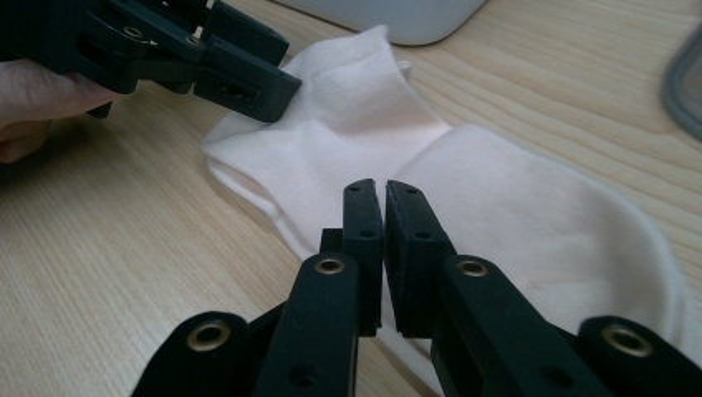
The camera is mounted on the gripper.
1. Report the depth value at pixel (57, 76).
13.3 cm
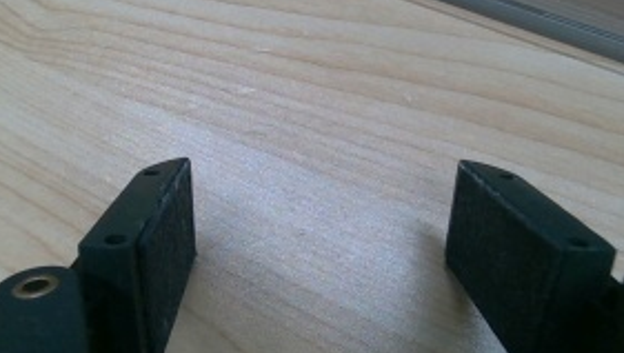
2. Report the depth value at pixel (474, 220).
8.6 cm
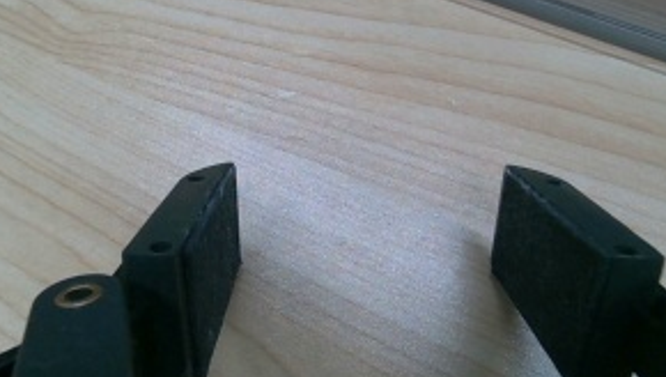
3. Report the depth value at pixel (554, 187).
8.3 cm
